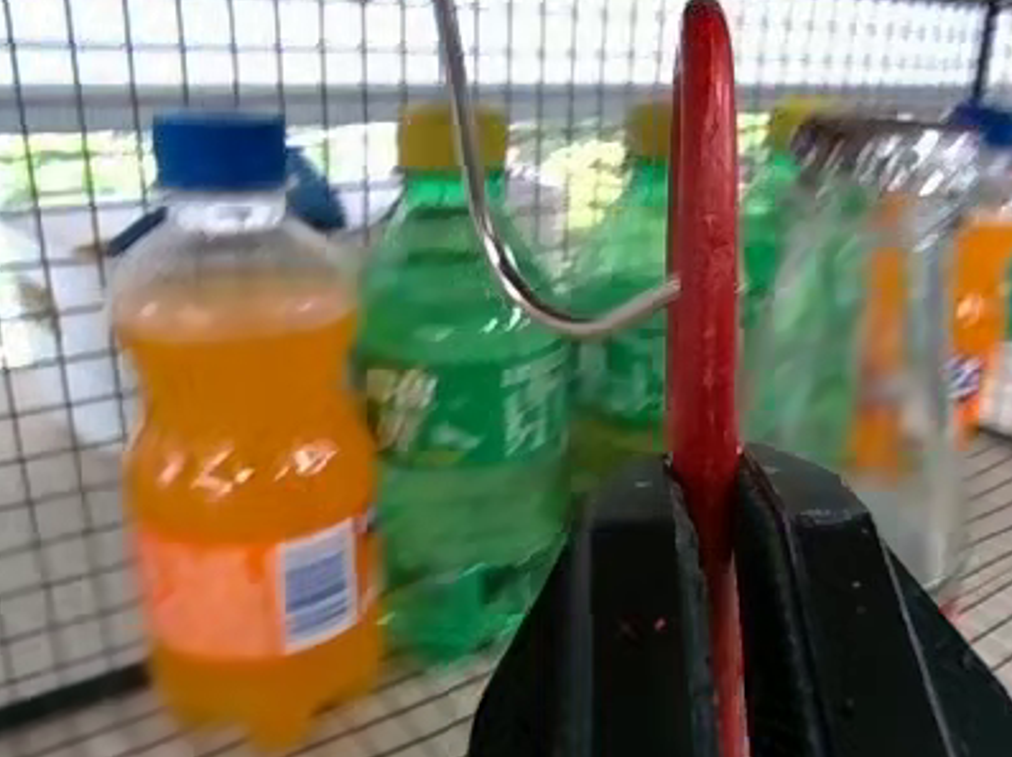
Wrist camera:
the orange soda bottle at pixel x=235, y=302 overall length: 6 inches
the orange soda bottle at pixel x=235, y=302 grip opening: 2 inches
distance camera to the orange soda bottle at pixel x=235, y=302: 9 inches
